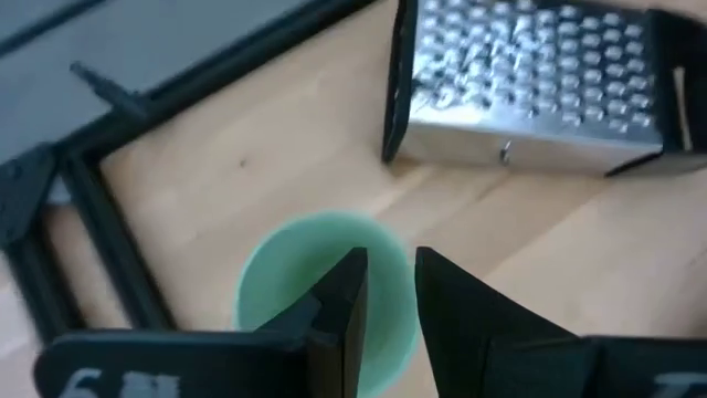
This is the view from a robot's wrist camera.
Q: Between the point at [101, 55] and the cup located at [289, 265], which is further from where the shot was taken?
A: The point at [101, 55].
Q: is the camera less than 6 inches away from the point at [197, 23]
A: No.
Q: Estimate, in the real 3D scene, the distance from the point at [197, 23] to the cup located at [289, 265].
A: Approximately 10.3 inches.
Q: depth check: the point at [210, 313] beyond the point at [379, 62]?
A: No.
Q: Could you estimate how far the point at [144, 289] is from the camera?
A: Approximately 9.8 inches.
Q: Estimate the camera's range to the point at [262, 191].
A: Approximately 10.9 inches.
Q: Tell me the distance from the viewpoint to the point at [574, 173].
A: Approximately 10.9 inches.
